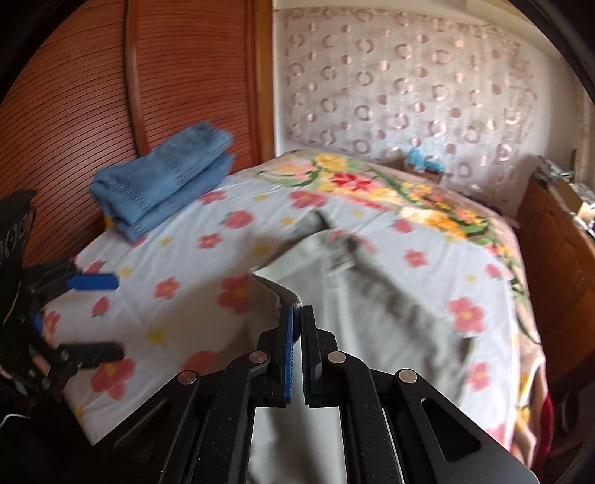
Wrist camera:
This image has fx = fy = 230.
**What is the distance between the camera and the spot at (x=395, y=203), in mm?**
about 1029 millimeters

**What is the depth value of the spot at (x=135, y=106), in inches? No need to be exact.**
about 23 inches

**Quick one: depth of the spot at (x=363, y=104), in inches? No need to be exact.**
about 63 inches

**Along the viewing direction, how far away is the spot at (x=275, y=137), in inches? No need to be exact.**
about 86 inches

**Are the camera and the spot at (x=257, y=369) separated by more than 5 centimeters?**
yes

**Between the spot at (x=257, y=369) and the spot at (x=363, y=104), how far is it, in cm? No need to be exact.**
about 206 centimeters

